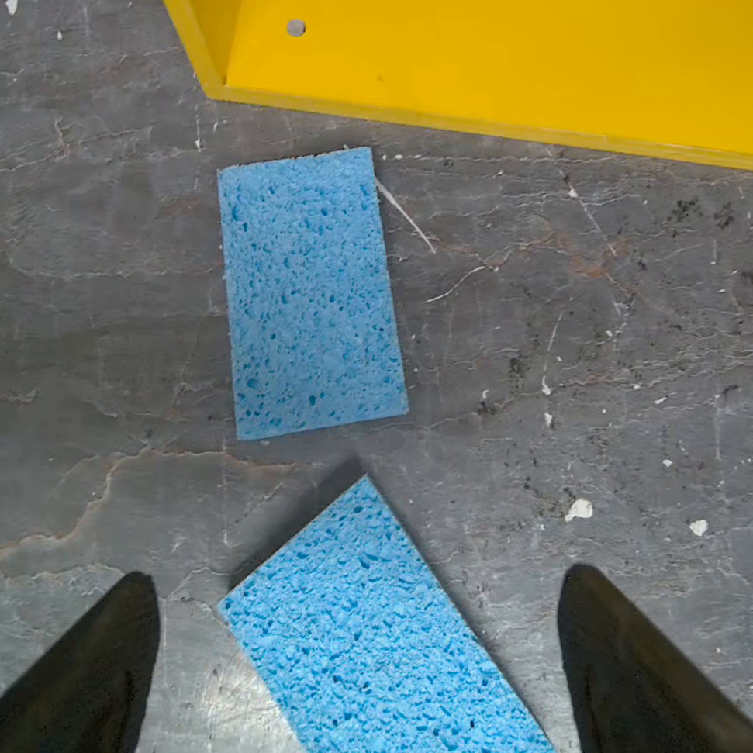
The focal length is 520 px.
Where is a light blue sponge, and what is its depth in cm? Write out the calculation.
Pixel: (410, 720)
Endpoints: (297, 735), (463, 621)
Apparent size = √((463 - 297)² + (735 - 621)²) = 201 px
Actual size ≈ 7.5 cm
Depth = focal length × actual size / apparent size = 520 × 7.5 / 201 = 19.4 cm
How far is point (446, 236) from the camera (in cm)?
25.9
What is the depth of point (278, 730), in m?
0.212
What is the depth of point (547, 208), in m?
0.261
